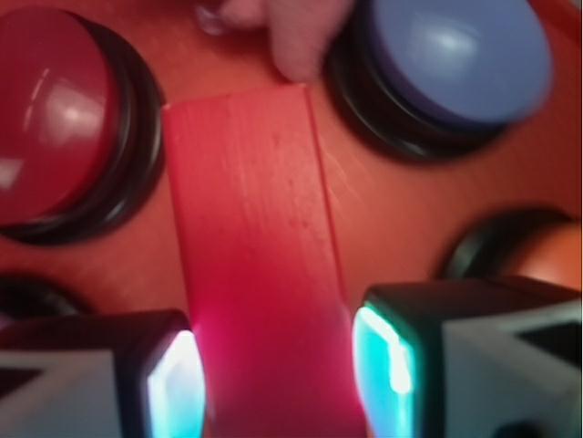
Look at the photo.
In this picture, how far from the camera is point x=189, y=99 (cm)? Just the number. 11.7
in the picture how much farther away point x=338, y=112 is than point x=50, y=122
(Unit: cm) Just the number. 4.2
Report the depth value at point x=472, y=28. (Unit: cm) Just the number. 9.0
Given point x=130, y=99 and point x=158, y=35, return the one closer to the camera. point x=130, y=99
What's the range from the camera to point x=501, y=129 (cm)? Just the number. 10.3
Next, the distance between point x=189, y=99 and point x=472, y=28. (Unit: cm) Just the number. 10.3
